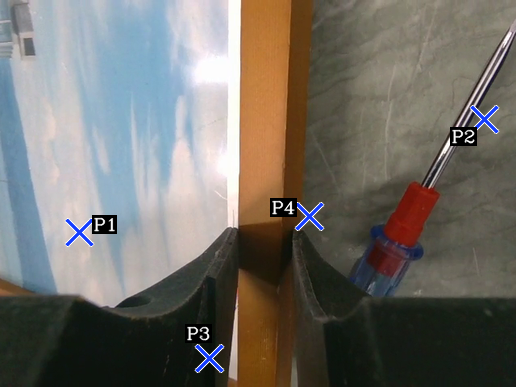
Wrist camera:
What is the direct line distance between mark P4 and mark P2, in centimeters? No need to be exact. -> Approximately 9 cm
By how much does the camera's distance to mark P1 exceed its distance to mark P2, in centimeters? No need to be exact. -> Approximately 10 cm
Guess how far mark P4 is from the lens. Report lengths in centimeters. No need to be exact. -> Approximately 18 cm
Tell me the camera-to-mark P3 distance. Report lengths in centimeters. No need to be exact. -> Approximately 8 cm
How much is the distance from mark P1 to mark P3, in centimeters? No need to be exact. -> Approximately 18 cm
